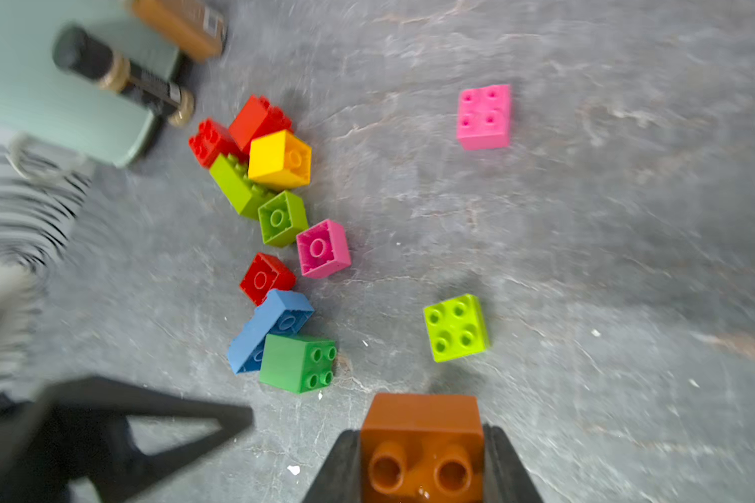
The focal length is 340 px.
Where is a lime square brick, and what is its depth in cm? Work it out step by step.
Pixel: (454, 318)
Endpoints: (428, 334), (483, 320)
Size in pixels = √((483 - 428)² + (334 - 320)²) = 57 px
Actual size ≈ 3.4 cm
Depth = focal length · actual size / size in pixels = 340 · 3.4 / 57 = 20.3 cm
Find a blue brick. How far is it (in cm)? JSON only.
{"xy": [284, 312], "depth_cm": 25.4}
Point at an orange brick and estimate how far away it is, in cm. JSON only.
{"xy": [421, 435], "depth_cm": 8.5}
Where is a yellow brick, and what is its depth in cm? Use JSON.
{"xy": [280, 157], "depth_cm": 27.0}
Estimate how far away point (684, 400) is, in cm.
16.8
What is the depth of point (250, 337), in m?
0.252
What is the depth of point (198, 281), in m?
0.333
